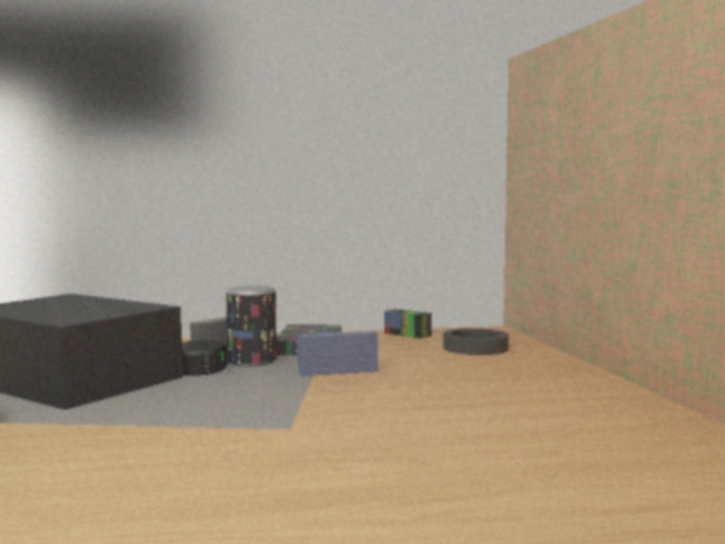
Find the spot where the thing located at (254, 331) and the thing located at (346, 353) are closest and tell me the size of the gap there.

72 millimeters

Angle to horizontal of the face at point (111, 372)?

90 degrees

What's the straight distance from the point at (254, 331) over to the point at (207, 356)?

82 millimeters

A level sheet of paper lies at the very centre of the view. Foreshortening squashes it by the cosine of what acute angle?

84 degrees

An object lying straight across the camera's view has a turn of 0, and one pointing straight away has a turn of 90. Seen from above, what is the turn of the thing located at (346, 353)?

15 degrees

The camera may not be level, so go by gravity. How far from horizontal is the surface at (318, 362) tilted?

90 degrees

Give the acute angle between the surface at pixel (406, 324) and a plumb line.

0 degrees

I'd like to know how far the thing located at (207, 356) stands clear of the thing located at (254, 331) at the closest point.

9 millimeters

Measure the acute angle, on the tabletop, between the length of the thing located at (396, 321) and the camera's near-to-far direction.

53 degrees

